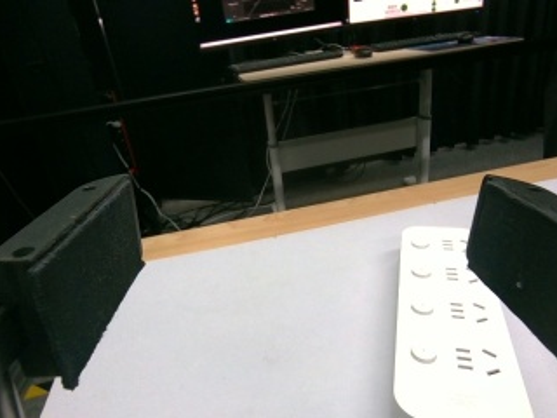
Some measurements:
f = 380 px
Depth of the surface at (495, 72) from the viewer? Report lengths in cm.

That's 256.6 cm.

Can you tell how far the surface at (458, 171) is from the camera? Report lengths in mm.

Approximately 2400 mm.

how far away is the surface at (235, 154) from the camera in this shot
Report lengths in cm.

Depth: 203.5 cm.

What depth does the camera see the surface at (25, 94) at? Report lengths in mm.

That's 1159 mm.

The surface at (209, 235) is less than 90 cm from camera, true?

Yes

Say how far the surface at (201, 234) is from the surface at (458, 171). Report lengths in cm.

Looks like 227.6 cm.

